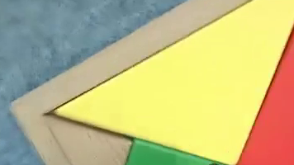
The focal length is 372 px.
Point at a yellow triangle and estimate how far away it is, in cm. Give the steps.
Pixel: (204, 85)
Endpoints: (181, 40), (242, 149)
Size in the image = sqrt((242 - 181)**2 + (149 - 40)**2) = 125 px
Physical size ~ 4.4 cm
Depth = focal length * physical size / size in the image = 372 * 4.4 / 125 = 13.1 cm
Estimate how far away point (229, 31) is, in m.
0.12
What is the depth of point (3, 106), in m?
0.15
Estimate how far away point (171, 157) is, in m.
0.14
